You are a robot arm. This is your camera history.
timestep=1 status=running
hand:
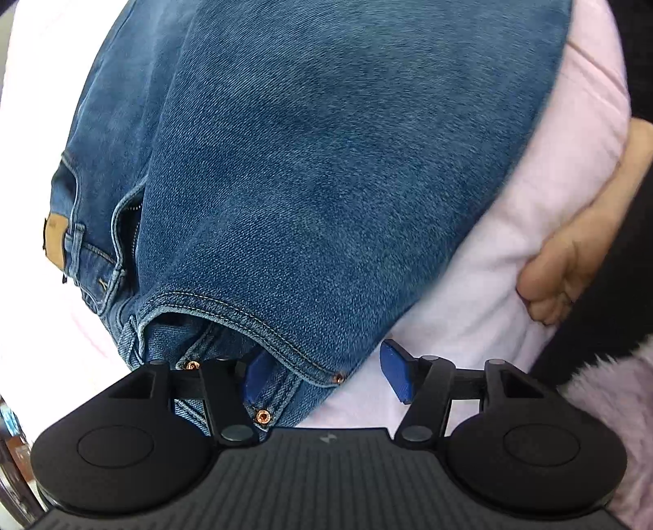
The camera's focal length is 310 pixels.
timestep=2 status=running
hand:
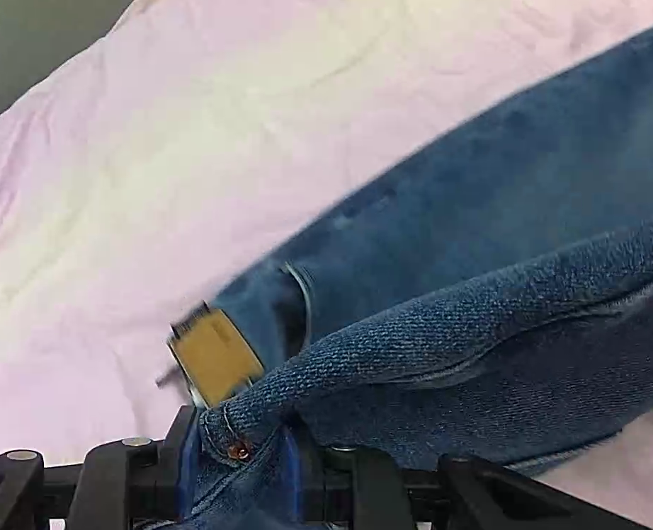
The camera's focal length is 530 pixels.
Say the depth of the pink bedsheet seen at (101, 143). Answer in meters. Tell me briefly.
The depth is 0.610 m.

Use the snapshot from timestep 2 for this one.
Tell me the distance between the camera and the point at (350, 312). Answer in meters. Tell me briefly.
Depth: 0.326 m.

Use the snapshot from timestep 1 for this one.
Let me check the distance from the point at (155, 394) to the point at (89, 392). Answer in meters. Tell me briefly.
Straight line: 0.311 m.

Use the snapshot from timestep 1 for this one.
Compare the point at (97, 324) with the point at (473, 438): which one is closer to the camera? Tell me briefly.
Going with the point at (473, 438).

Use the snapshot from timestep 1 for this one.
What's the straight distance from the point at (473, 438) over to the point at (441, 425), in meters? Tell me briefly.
Around 0.010 m, point to point.

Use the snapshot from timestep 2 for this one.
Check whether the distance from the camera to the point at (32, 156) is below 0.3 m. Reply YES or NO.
NO

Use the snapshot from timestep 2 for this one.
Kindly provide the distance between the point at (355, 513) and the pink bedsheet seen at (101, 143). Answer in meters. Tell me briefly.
Best guess: 0.636 m.

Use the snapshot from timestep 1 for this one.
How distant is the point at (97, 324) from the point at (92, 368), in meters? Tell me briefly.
They're about 0.064 m apart.

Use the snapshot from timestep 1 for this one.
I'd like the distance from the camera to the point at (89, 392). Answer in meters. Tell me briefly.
I'd say 0.249 m.

